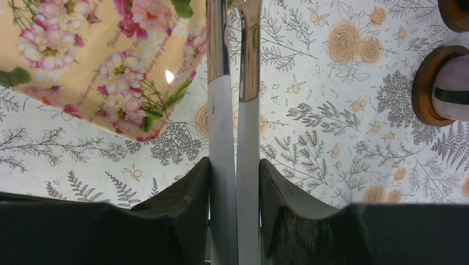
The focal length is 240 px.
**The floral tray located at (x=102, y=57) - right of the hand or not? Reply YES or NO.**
NO.

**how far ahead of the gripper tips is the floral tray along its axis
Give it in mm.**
Roughly 95 millimetres.

